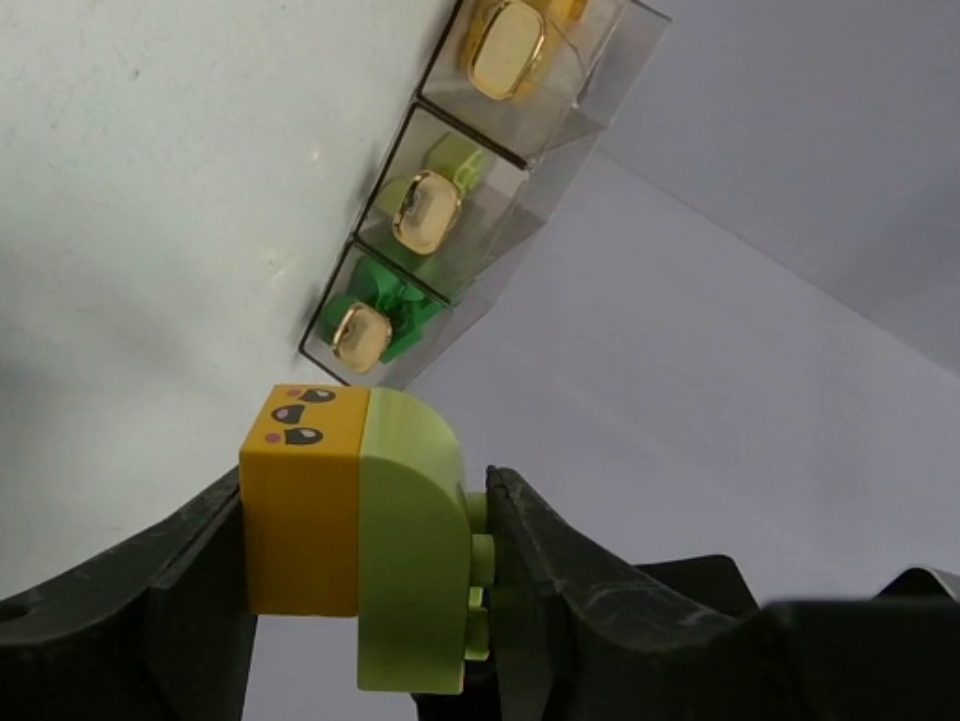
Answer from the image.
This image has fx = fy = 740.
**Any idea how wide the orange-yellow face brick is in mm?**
About 19mm.

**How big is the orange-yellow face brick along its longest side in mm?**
About 42mm.

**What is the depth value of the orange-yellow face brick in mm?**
About 119mm.

